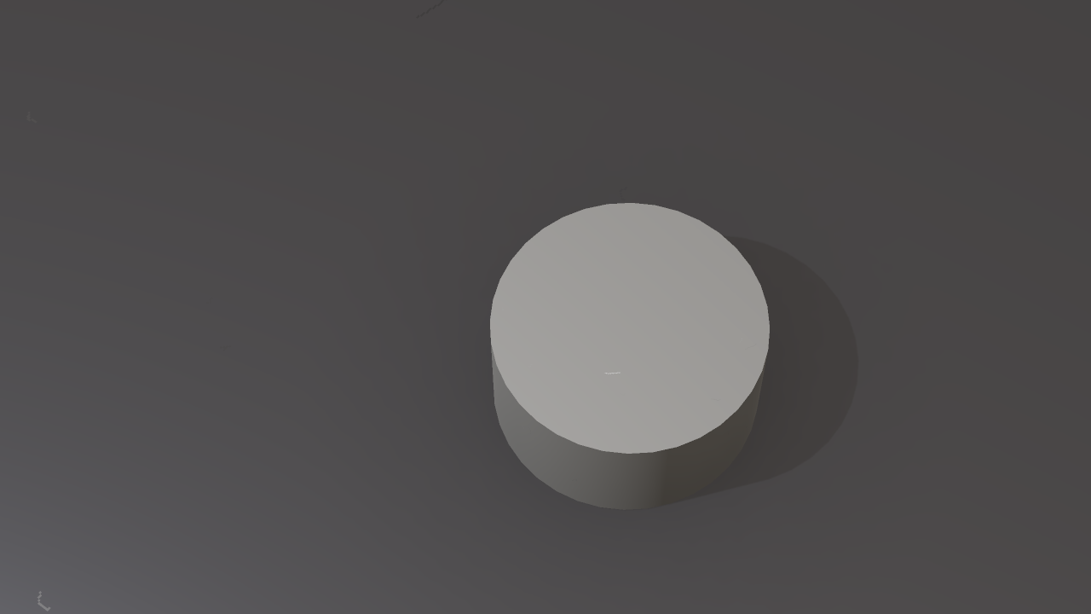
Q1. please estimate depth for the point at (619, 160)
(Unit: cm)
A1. 48.2

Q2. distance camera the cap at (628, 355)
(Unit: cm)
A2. 43.1

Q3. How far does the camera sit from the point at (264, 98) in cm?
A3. 49.0

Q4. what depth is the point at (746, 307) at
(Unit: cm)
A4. 43.6

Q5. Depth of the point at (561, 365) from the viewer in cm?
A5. 43.0

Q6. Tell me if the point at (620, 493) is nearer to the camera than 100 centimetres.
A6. Yep.

